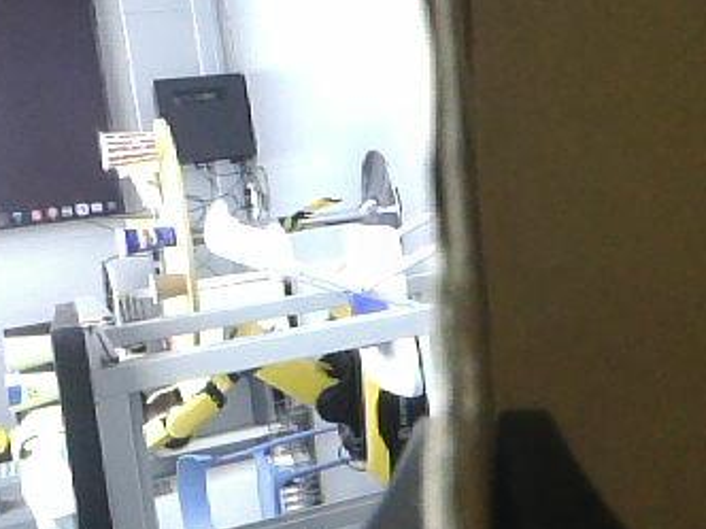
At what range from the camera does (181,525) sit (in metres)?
4.29

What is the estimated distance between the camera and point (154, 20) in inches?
211.46

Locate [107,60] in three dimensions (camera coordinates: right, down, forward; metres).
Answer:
(-1.200, -1.013, 5.344)

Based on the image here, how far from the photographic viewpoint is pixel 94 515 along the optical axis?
1.79m

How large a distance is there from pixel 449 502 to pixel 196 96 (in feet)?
17.77

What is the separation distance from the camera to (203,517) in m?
4.29

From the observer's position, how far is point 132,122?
17.785 feet

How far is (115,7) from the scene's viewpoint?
17.466 feet

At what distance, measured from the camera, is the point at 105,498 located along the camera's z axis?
1793 mm

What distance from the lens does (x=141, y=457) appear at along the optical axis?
1.83 meters

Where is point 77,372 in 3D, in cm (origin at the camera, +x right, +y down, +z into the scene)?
(-43.7, 17.2, 177.1)

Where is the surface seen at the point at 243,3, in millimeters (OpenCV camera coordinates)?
(-535, -1293, 5235)

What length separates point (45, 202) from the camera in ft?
17.41
